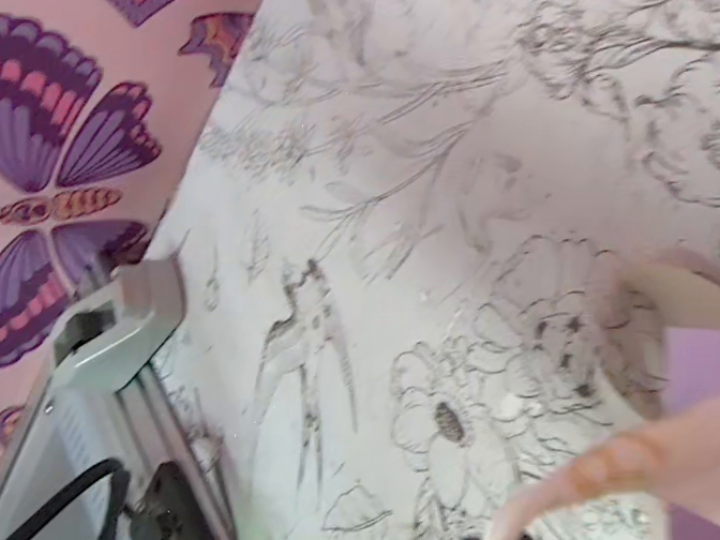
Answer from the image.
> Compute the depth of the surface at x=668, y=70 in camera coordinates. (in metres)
Roughly 0.31 m from the viewpoint.
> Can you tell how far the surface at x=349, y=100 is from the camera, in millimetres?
The camera is 475 mm from the surface at x=349, y=100.
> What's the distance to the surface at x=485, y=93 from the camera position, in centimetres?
39 cm, roughly.
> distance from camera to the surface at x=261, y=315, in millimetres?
Depth: 530 mm.
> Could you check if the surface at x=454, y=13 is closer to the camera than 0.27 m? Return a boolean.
False
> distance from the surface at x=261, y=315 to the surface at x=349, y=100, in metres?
My estimate is 0.15 m.
